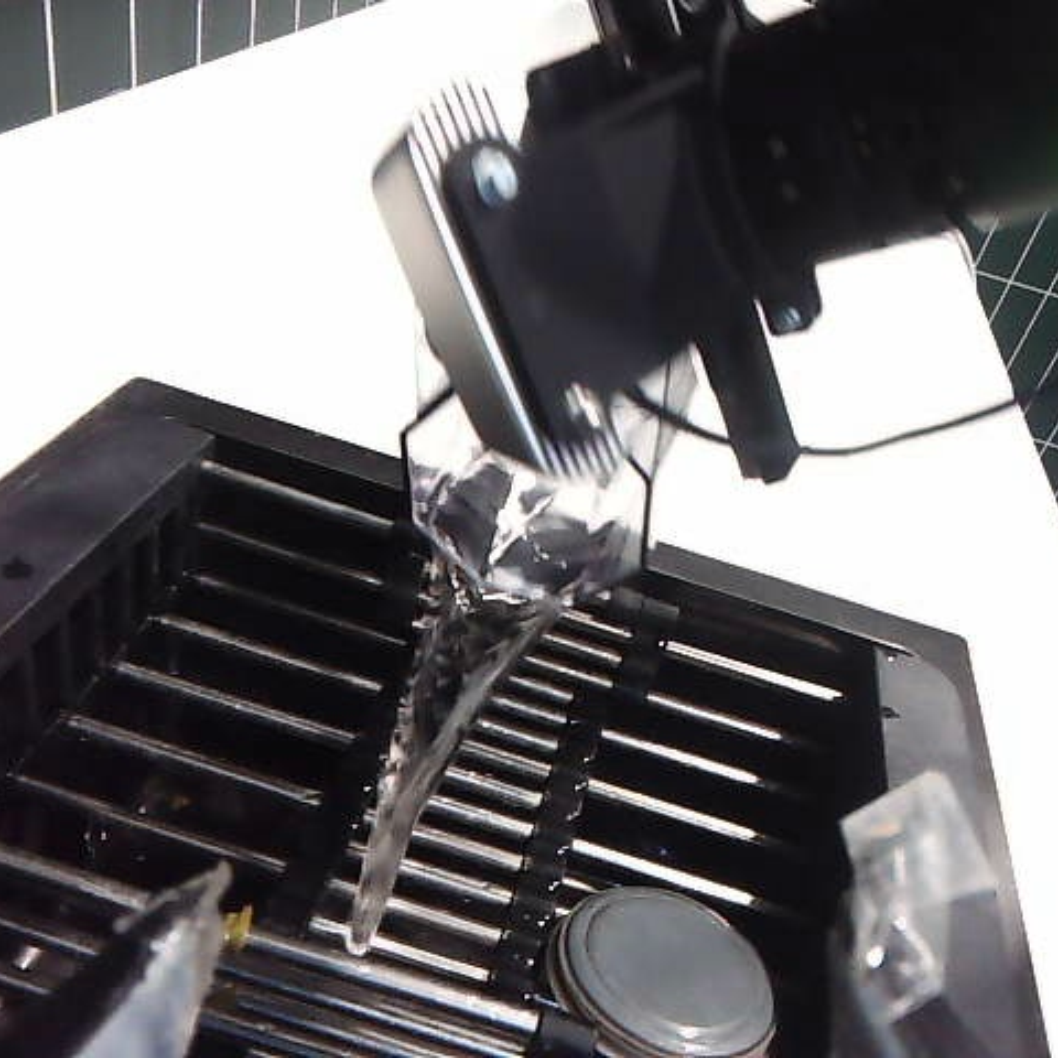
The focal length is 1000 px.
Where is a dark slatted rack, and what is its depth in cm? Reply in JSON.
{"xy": [721, 728], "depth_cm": 44.7}
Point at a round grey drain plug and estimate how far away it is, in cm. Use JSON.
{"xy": [657, 970], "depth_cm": 34.2}
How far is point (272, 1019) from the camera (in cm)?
28.8
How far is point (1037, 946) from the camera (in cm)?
34.6
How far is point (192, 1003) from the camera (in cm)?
9.7
